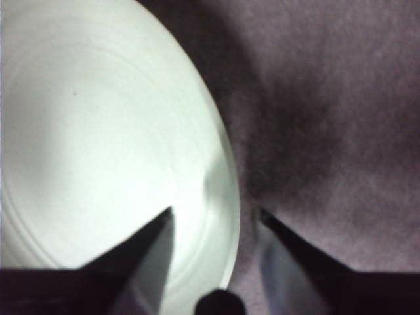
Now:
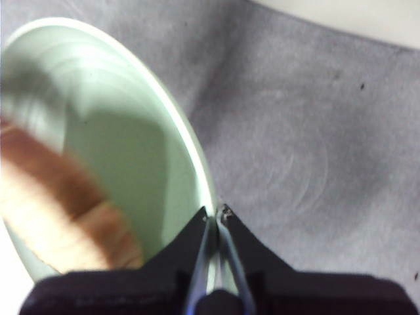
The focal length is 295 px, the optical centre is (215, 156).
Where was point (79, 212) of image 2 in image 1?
out of view
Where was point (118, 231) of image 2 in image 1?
out of view
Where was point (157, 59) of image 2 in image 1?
out of view
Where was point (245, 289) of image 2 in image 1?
on the gripper
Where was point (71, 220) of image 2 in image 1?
out of view
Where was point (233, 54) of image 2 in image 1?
out of view
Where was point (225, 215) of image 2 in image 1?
on the gripper
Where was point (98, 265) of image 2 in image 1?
out of view
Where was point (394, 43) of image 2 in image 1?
out of view
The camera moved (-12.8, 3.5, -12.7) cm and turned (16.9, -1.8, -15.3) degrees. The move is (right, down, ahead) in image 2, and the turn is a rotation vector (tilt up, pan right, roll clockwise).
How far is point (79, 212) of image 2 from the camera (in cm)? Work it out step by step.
In image 1: out of view, so can't triangulate
Depth by eye ≈ 16.6 cm
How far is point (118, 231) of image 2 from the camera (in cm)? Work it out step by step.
In image 1: out of view, so can't triangulate
Depth by eye ≈ 16.8 cm
